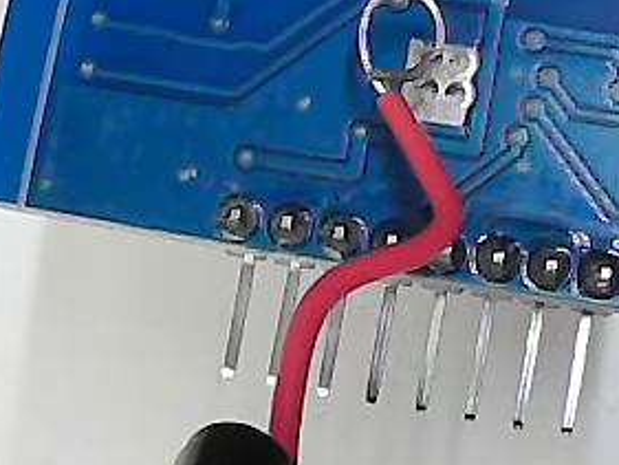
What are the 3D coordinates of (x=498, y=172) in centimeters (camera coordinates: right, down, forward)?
(1.9, -0.6, 15.4)

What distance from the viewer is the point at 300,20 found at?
0.159 m

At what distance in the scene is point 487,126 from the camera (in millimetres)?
155

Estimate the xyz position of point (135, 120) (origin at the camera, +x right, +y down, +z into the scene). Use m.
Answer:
(-0.018, -0.012, 0.159)

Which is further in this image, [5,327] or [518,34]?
[5,327]

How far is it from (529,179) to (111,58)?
46 mm

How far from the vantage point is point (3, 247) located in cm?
24.5

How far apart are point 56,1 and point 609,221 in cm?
6.4

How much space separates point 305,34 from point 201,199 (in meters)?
0.020

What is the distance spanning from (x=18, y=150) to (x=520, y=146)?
2.09 inches

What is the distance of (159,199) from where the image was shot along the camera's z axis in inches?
6.20

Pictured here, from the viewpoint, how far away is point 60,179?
0.159 meters

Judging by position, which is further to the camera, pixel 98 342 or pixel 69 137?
pixel 98 342

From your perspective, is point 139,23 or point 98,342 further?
point 98,342

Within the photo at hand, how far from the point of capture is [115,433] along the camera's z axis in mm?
237

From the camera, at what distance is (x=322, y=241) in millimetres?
154

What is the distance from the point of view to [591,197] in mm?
153

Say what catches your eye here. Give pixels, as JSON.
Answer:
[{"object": "tiny silver ring terminal", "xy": [399, 29]}]
